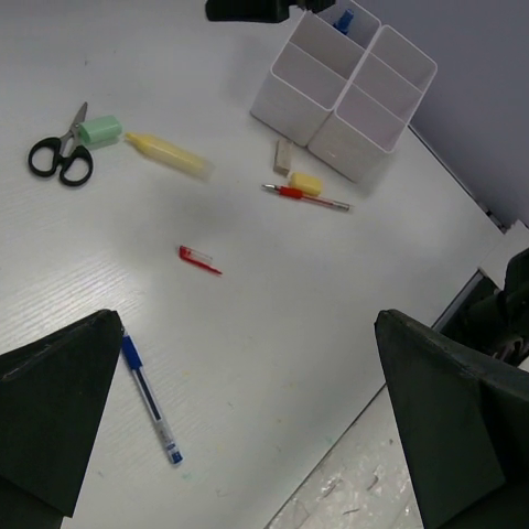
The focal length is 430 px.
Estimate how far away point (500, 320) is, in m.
0.497
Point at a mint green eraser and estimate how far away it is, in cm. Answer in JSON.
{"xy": [100, 129], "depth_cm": 44.5}
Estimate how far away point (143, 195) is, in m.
0.450
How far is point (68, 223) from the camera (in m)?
0.401
